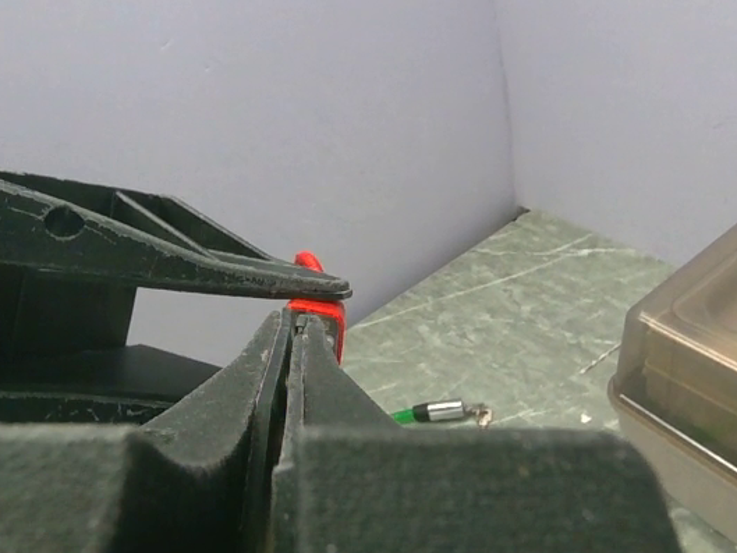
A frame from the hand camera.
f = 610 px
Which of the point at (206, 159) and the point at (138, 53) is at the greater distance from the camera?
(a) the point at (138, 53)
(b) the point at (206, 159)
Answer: b
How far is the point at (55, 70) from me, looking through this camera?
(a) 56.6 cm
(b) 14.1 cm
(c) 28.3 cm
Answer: a
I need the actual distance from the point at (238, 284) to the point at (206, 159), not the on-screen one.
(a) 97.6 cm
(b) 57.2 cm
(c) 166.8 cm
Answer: b
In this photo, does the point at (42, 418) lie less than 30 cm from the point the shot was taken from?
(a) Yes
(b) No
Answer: a
